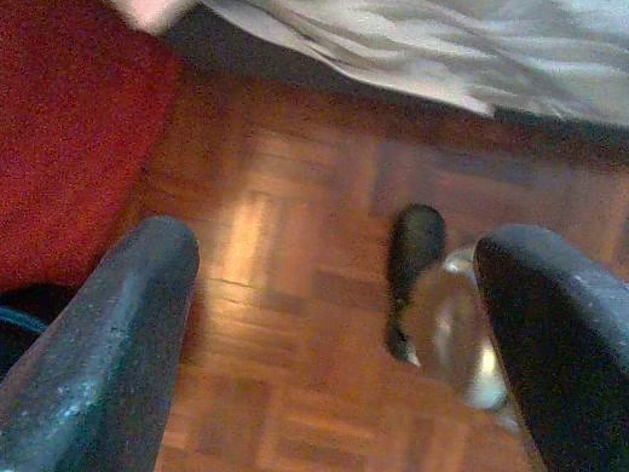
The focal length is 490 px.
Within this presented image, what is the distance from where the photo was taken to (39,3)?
1.206 feet

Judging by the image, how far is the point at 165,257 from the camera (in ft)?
0.269

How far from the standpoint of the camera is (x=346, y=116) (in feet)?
2.071

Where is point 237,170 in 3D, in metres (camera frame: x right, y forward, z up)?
(-0.103, 0.644, 0.088)

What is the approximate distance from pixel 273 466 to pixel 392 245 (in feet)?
1.153

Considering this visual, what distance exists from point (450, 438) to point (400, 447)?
69 mm

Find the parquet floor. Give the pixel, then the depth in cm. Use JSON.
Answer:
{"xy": [300, 331], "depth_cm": 66.5}

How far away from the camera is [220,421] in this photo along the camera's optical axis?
68.3cm

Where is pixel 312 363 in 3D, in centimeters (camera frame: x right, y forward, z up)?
(-0.4, 66.9, -17.3)

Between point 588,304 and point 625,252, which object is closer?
point 588,304

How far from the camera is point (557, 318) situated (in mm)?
75

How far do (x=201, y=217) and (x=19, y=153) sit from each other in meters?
0.266

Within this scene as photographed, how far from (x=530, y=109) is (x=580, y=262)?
424mm

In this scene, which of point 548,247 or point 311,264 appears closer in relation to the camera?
point 548,247

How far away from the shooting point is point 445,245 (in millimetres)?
647

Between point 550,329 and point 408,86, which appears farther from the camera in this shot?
point 408,86

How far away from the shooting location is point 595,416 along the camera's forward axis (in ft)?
0.216

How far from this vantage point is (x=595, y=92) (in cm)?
38.1
